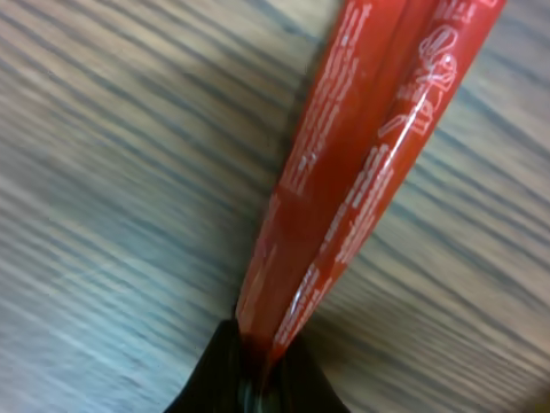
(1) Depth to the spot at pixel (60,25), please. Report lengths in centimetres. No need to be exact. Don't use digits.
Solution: nine centimetres
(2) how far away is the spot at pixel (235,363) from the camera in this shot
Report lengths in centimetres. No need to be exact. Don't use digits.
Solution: seven centimetres
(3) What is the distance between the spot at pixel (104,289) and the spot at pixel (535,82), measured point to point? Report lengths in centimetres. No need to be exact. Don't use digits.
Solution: twelve centimetres
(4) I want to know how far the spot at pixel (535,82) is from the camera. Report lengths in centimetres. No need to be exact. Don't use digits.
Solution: nine centimetres
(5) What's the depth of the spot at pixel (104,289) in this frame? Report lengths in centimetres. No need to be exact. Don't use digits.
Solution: ten centimetres
